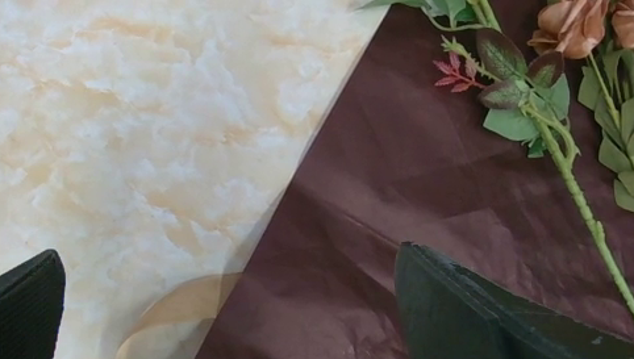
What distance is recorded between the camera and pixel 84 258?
32.7 cm

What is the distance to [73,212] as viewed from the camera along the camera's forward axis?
1.086 ft

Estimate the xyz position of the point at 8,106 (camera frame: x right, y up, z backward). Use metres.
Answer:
(-0.194, 0.047, -0.335)

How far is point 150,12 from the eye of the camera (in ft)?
1.204

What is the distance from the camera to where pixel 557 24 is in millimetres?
384

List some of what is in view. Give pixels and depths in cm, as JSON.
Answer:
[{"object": "tan ribbon", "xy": [165, 331], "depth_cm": 32.6}, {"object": "maroon crinkled paper sheet", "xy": [405, 174], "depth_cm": 37.7}]

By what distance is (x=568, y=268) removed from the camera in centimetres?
38.6

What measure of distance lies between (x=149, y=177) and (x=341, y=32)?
16.2 cm

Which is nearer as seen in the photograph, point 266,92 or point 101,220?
point 101,220

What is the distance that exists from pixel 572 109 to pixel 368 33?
0.485 feet

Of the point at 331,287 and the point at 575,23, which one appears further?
the point at 575,23

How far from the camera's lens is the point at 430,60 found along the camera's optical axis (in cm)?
39.6

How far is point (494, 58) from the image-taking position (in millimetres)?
376

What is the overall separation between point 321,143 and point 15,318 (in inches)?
10.87

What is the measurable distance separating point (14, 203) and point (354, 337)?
0.222 meters

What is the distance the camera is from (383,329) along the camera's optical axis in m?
0.349

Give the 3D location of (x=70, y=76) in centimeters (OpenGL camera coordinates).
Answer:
(-15.8, 6.6, -34.7)

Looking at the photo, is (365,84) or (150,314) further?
(365,84)
